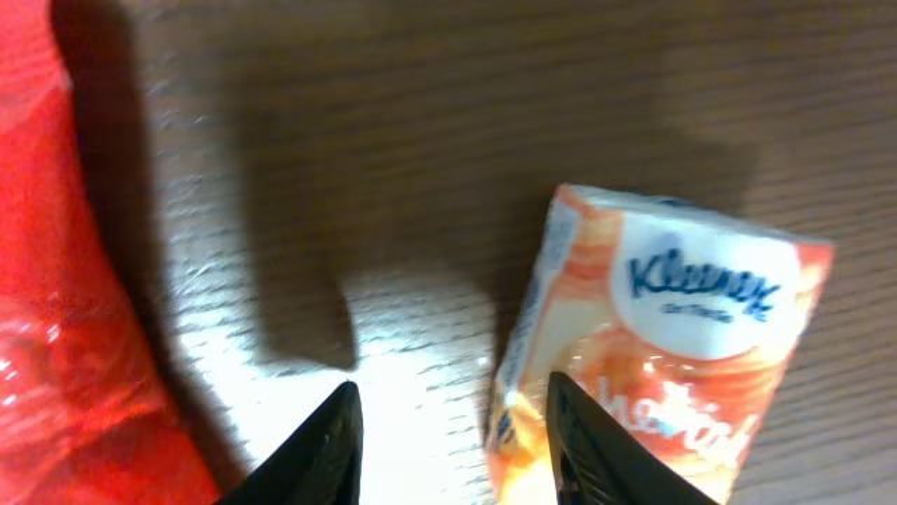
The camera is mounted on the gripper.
- The red snack bag at x=98, y=448 right of the gripper? True or false?
= False.
- How far is the red snack bag at x=98, y=448 from me, looking through this camera in cm? Just the number.
= 7.8
